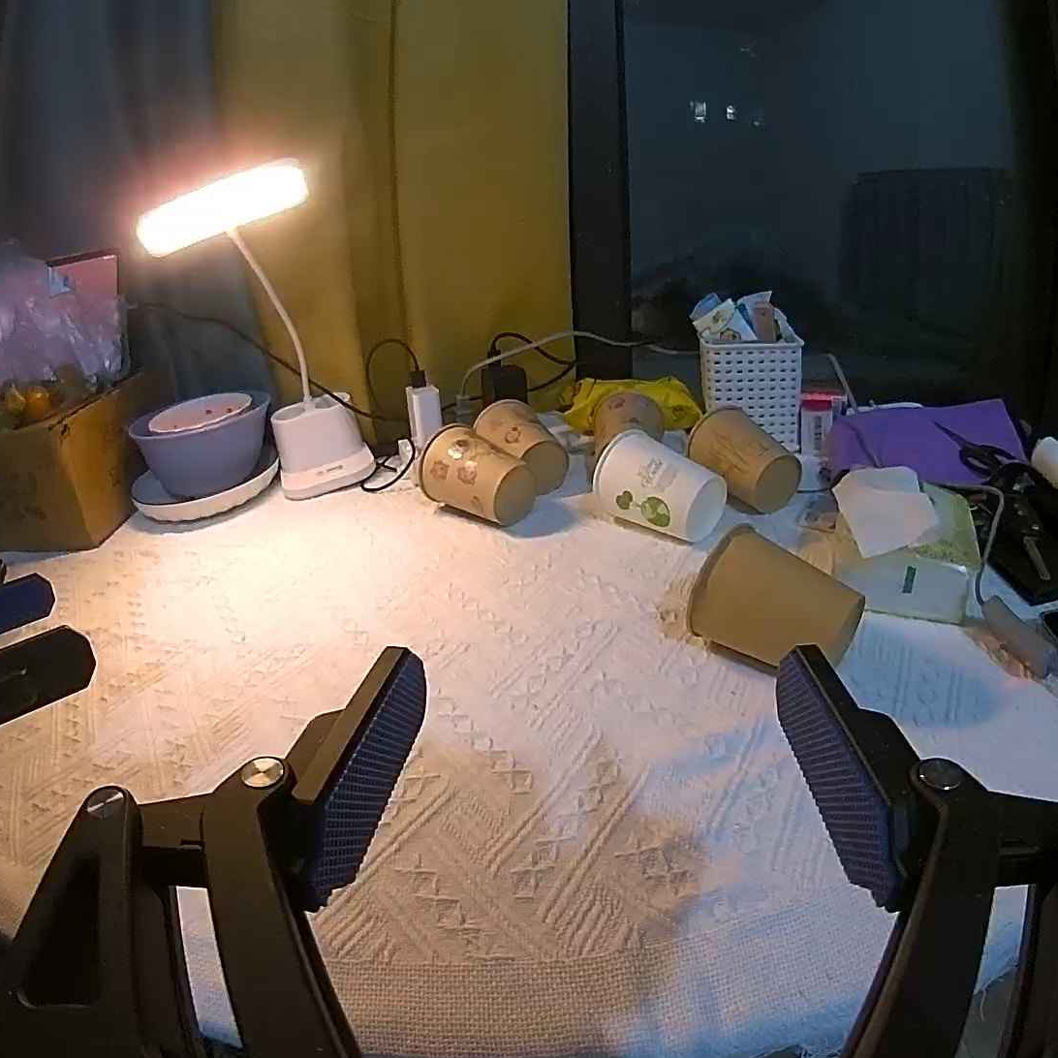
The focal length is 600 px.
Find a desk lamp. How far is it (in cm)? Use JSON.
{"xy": [321, 448], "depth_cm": 58.3}
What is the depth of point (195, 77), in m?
0.39
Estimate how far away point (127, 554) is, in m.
0.43
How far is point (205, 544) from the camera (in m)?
0.45
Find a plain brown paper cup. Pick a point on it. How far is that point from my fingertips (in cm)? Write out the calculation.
Where the fingertips would meet: pixel (605, 658), depth ≈ 12.9 cm
Plain brown paper cup: pixel (757, 601), depth ≈ 29.6 cm
Forward = object depth - fingertip depth = 29.6 - 12.9 = 16.7 cm
Right of the fingertips ≈ 7.9 cm
Down from the fingertips ≈ 1.9 cm
Straight-line distance = sqrt(forward^2 + right^2 + down^2) = sqrt(16.7^2 + 7.9^2 + 1.9^2) = 18.6 cm
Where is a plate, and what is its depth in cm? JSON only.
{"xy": [149, 495], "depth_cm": 49.5}
